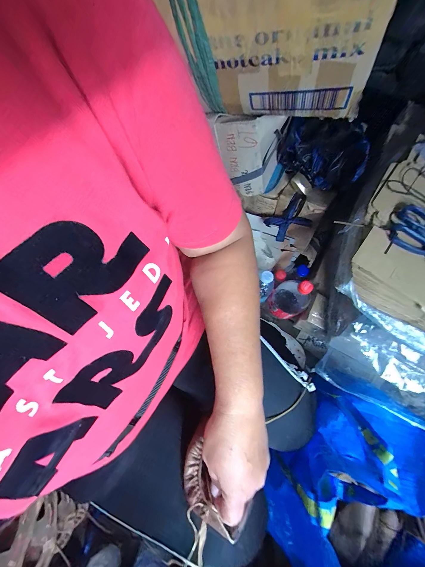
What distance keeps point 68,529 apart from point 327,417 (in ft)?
2.127

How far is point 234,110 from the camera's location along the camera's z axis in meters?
0.414

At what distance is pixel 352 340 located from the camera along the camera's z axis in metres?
0.480

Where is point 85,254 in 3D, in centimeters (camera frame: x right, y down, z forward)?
(-7.2, -1.6, 12.4)

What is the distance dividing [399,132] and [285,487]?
2.556 feet

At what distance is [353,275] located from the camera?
36.0 cm

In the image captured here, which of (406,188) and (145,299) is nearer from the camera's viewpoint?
(145,299)

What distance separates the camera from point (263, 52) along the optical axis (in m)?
0.315

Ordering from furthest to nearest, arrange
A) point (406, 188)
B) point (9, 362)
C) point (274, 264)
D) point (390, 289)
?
point (274, 264), point (406, 188), point (390, 289), point (9, 362)

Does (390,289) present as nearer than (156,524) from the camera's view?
No

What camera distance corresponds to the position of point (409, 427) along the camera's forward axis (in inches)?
17.22

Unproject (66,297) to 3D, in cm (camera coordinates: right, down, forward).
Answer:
(-8.3, 0.8, 12.5)

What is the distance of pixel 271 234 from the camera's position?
59.4 centimetres

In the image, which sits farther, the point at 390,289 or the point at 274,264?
the point at 274,264

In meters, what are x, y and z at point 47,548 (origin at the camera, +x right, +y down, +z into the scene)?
(-0.343, 0.549, 0.457)

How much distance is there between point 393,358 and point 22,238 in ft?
1.715

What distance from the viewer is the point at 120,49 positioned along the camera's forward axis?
0.367ft

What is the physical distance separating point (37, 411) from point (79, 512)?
0.661 metres

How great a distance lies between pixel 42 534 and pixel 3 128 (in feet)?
2.466

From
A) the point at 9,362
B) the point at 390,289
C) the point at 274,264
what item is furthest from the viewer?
the point at 274,264

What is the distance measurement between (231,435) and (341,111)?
509 millimetres

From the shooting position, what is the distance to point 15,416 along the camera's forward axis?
12.8cm

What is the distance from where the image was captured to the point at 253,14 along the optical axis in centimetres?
28.5
